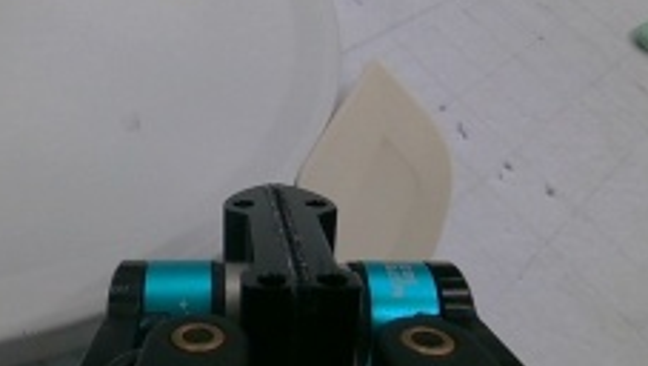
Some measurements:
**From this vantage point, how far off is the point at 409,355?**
69 millimeters

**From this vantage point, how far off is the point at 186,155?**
134 millimeters

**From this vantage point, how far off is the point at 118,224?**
117 millimeters

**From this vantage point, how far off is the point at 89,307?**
106 millimeters

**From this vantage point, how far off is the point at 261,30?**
167 millimeters

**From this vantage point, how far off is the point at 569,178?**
202 millimeters

